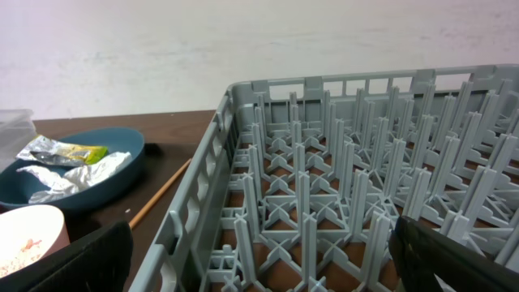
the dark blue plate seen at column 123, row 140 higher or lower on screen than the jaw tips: Higher.
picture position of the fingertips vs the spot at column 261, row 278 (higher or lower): Higher.
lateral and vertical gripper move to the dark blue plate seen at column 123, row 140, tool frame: Left by 23.8 cm and down by 11.4 cm.
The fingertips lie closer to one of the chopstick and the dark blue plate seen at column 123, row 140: the chopstick.
